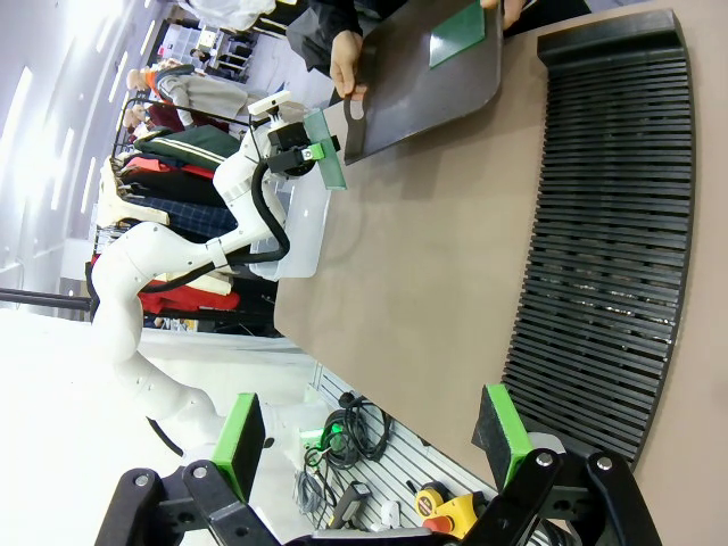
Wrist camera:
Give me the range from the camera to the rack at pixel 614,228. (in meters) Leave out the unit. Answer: 0.338
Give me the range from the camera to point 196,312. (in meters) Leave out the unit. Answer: 2.185
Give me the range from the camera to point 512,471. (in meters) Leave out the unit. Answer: 0.096
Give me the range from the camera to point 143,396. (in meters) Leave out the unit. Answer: 0.689
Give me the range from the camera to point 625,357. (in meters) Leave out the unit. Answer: 0.313
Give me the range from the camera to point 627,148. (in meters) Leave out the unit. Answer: 0.329
